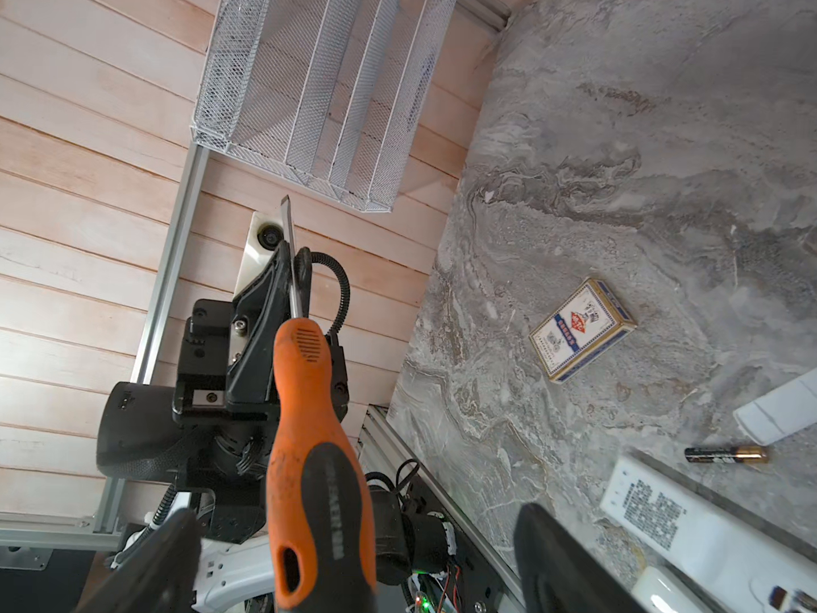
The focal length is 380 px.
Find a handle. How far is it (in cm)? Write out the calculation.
Pixel: (316, 447)
Edges: (266, 491), (365, 484)
Apparent size = √((365 − 266)² + (491 − 484)²) = 99 px
Physical size ≈ 2.7 cm
Depth = focal length × physical size / apparent size = 380 × 2.7 / 99 = 10.4 cm
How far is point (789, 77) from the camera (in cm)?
28.8
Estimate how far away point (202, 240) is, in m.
0.636
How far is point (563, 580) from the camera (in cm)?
7.5
